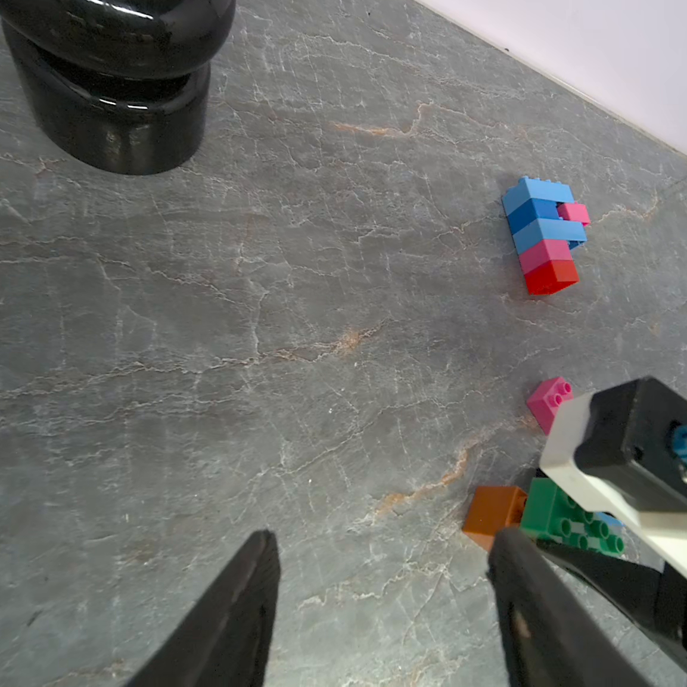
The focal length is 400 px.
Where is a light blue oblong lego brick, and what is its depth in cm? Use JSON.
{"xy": [546, 229], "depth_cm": 36.2}
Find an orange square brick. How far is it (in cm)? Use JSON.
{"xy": [499, 501], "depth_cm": 26.1}
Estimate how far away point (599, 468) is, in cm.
13.1
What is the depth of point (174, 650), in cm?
6.1
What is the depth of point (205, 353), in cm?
22.9
